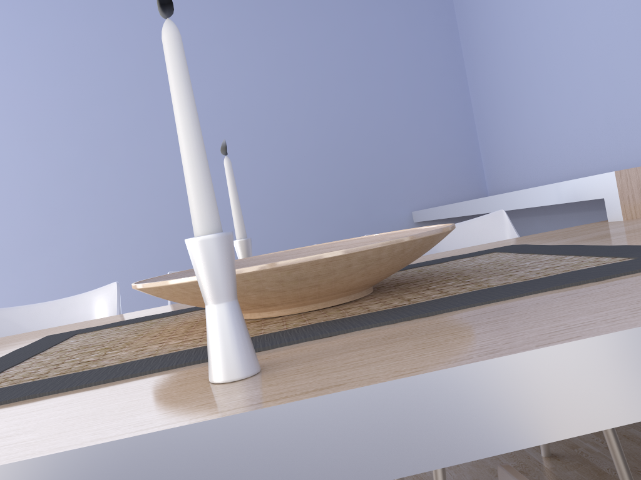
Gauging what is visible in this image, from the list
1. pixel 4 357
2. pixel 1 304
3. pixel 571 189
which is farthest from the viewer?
pixel 1 304

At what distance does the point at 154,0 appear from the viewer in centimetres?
301

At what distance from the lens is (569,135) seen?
7.52 ft

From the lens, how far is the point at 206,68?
303cm

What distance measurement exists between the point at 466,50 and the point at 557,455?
2.23m

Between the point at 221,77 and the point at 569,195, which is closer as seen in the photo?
the point at 569,195

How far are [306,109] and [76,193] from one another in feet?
4.34

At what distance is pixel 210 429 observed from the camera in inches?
14.4

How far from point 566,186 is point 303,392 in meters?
1.38

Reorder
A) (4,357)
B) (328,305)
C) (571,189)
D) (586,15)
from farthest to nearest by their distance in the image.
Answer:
(586,15)
(571,189)
(4,357)
(328,305)

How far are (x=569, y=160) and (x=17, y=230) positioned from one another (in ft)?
8.94

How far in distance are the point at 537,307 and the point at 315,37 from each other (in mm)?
2846

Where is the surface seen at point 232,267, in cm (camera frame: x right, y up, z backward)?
(-7, -2, -47)

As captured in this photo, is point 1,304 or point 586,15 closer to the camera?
point 586,15

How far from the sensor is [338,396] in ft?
1.23

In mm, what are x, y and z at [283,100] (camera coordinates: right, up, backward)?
(-207, 772, -3078)

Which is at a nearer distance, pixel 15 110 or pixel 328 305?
pixel 328 305

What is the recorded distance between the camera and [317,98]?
3098 millimetres

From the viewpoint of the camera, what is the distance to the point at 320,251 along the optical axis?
1086 millimetres

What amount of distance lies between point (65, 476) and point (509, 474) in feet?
1.18

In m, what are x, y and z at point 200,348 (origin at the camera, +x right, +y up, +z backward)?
(-0.14, -0.12, -0.63)

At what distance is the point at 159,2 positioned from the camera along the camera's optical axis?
47cm

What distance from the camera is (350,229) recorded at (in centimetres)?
311
